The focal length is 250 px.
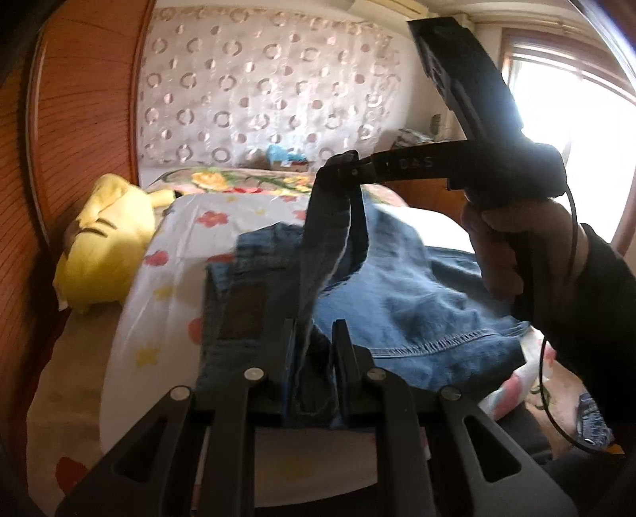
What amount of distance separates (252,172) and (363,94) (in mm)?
1282

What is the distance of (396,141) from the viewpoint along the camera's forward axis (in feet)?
6.88

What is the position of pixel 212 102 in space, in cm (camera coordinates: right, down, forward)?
(-81.0, -127.3, 150.1)

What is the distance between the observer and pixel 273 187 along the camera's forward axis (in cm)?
123.3

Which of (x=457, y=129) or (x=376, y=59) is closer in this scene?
(x=376, y=59)

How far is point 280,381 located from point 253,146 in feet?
6.93

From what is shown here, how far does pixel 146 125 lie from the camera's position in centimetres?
140.6

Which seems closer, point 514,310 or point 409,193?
point 514,310

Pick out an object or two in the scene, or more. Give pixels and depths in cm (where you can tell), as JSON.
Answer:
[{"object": "small blue box", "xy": [284, 155], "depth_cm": 188.2}, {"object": "window", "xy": [576, 131]}, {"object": "yellow plush toy", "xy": [103, 255]}, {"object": "flowered bed sheet", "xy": [178, 255], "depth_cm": 28.4}]

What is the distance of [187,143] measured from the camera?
1.65m

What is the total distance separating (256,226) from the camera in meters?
0.37

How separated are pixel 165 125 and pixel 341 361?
7.182ft

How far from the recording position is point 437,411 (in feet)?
0.20

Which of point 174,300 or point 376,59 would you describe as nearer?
point 174,300

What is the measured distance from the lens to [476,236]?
0.14 m

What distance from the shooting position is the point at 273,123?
5.837 ft

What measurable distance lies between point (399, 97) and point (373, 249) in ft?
7.48

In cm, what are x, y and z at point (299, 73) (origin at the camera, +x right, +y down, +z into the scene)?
(-12.4, -153.6, 153.6)
